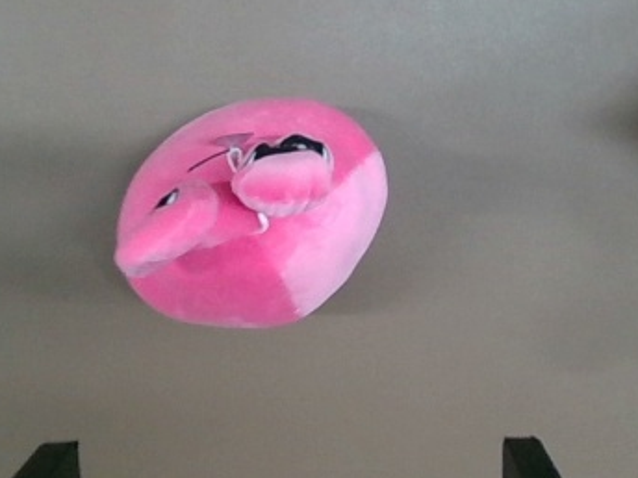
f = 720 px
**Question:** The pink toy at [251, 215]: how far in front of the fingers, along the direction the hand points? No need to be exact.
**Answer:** 0.24 metres

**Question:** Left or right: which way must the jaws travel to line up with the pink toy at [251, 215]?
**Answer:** left

